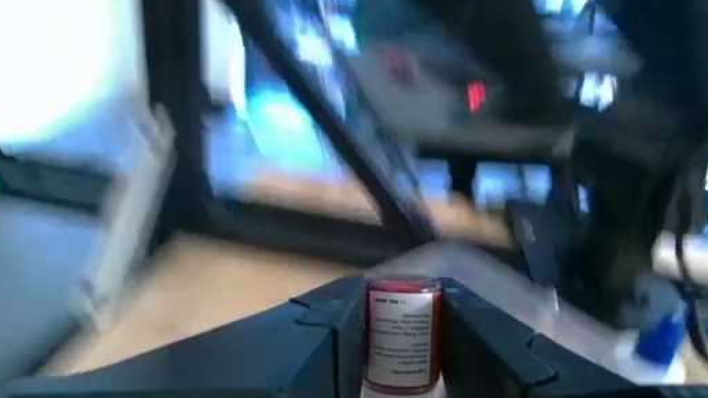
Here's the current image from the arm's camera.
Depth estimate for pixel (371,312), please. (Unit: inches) around 3.8 in
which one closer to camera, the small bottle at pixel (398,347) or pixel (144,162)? the small bottle at pixel (398,347)
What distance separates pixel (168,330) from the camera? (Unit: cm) around 29.9 cm
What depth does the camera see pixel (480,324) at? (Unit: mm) around 77 mm
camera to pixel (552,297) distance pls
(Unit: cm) around 34.9 cm
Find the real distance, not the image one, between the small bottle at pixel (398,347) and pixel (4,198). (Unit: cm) around 48.4 cm
